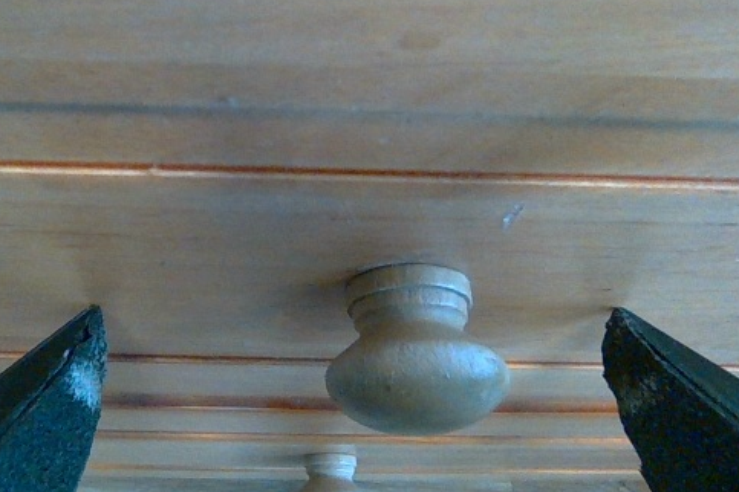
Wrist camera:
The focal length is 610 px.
What gripper opening do I need for the knob @ x=416, y=347, in millimeters?
=> 19 mm
Work out how far the knob @ x=416, y=347 is from the camera's viewpoint. (Unit: millimeters)
=> 77 mm
